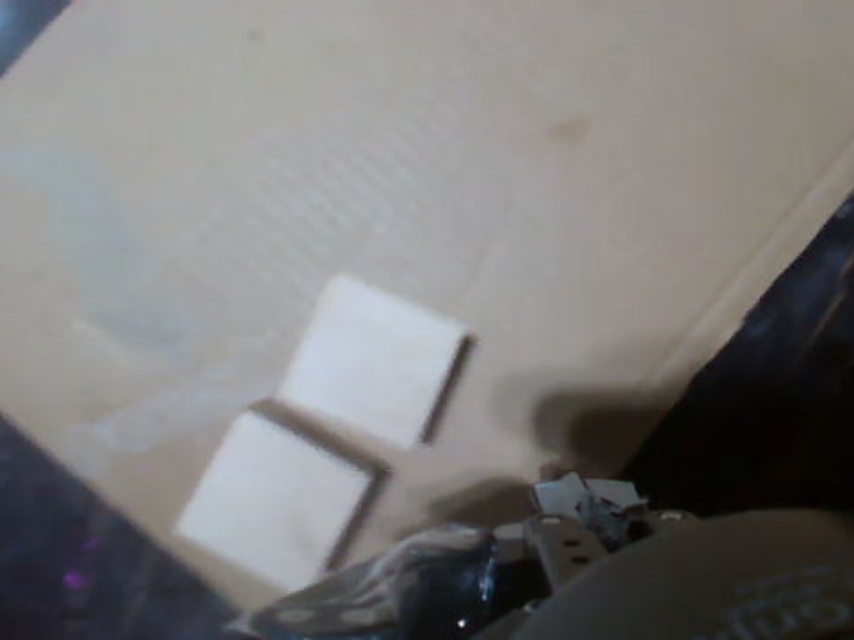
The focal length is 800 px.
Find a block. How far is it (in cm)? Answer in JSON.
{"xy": [379, 352], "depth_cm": 28.1}
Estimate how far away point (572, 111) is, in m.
0.33
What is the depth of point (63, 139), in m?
0.33
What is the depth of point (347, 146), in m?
0.33
